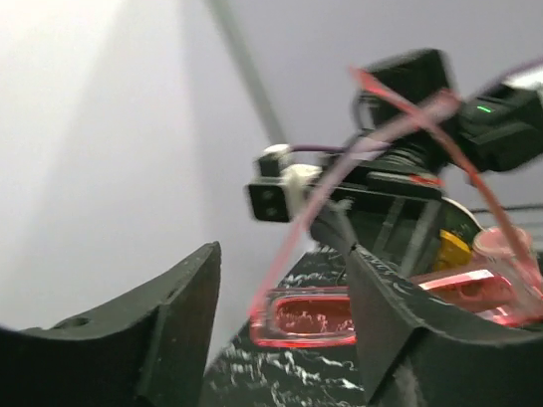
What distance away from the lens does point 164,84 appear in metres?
0.831

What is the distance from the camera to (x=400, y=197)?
0.256m

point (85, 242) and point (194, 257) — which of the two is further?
point (85, 242)

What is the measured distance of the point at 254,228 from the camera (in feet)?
3.290

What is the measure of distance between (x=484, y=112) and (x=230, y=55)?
2.554ft

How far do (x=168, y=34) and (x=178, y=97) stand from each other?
0.135m

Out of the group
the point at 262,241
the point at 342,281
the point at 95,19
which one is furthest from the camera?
the point at 262,241

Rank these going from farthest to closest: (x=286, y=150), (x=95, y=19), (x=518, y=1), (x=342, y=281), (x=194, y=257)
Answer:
(x=342, y=281), (x=95, y=19), (x=518, y=1), (x=286, y=150), (x=194, y=257)

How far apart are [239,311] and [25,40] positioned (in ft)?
2.270

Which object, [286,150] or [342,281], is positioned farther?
[342,281]

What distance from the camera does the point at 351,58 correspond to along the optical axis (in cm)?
83.6

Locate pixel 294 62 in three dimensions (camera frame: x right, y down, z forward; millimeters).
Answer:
(55, -337, 922)

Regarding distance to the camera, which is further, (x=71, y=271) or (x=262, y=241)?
(x=262, y=241)

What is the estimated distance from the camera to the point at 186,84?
872 millimetres

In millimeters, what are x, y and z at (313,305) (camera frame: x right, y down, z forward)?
(22, 54, 206)

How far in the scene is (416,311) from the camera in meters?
0.083

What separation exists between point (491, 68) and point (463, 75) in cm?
4.9

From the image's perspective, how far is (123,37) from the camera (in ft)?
2.512

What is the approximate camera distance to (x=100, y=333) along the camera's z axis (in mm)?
65

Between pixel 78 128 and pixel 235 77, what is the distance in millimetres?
427

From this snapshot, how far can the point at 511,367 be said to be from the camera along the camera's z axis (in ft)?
0.147

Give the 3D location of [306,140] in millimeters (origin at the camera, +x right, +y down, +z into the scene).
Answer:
(92, -166, 1024)
